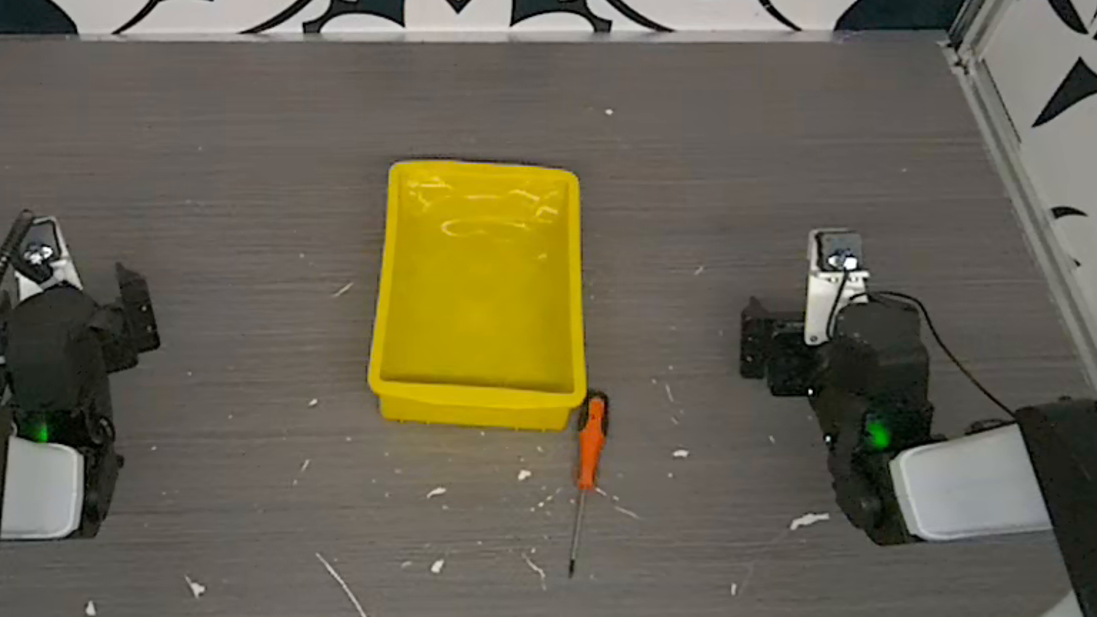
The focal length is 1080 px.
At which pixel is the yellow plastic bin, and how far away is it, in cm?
(477, 316), 101.8 cm
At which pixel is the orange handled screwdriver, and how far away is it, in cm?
(594, 409), 92.7 cm
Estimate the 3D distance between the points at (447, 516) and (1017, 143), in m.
0.780
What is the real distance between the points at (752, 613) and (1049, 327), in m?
0.417
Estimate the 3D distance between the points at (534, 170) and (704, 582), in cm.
38.4
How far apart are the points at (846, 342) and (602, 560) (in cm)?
26.9
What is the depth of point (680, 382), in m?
0.966
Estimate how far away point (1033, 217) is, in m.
1.137
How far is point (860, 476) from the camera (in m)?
0.734
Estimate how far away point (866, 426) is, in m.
0.748
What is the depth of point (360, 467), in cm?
91.6
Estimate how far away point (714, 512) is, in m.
0.891
